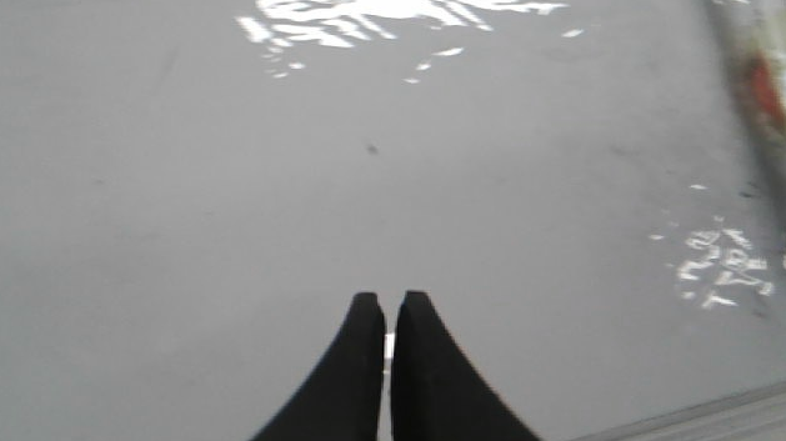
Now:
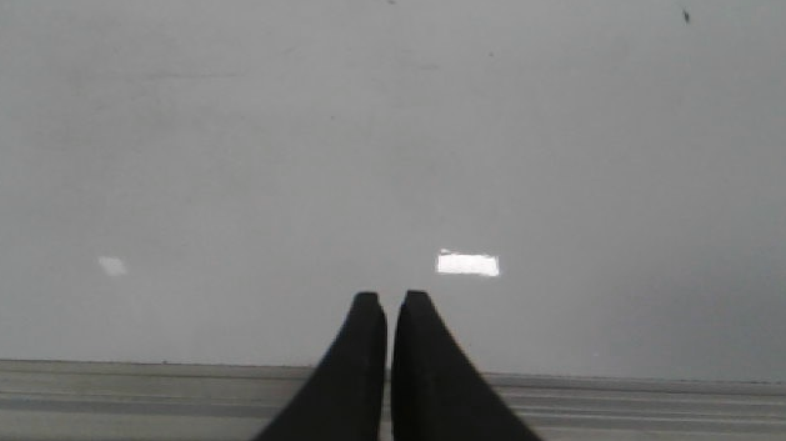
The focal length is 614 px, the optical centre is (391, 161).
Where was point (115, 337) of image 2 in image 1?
out of view
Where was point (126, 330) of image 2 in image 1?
out of view
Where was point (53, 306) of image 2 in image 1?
out of view
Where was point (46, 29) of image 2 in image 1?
out of view
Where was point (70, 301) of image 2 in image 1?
out of view
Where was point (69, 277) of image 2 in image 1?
out of view
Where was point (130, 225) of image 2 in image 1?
out of view
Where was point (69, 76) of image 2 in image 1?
out of view
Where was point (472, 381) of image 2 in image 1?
on the gripper
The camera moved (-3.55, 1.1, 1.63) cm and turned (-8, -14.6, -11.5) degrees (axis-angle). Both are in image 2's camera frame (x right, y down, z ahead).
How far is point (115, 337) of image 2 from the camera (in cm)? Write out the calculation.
Match in image 1: out of view, so can't triangulate
Estimated depth ≈ 16.3 cm
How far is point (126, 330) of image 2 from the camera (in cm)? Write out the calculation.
Match in image 1: out of view, so can't triangulate
Estimated depth ≈ 16.4 cm
